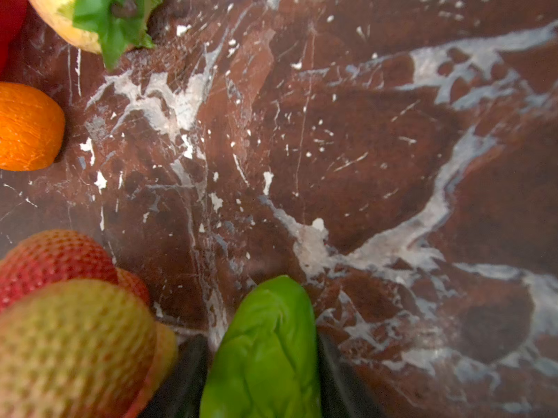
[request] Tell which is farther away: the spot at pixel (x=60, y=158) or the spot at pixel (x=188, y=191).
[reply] the spot at pixel (x=60, y=158)
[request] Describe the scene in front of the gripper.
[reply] Several colorful items that look like fruit or vegetables, some possibly toys, rest on a dark reddish-brown surface with pale marble-like veins. A bright green one is at the bottom between two dark, blurry fingers, and bumpy red and yellow ones are at the lower left. An orange one sits at the left edge, with a red one and a pale one with a green leafy part above it.
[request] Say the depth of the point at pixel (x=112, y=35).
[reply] 10.2cm
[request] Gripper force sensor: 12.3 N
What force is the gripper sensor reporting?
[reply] 12.3 N
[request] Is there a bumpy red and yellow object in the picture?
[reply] Yes, there are bumpy red and yellow objects at the lower left.
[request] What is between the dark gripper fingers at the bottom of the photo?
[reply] A shiny green object
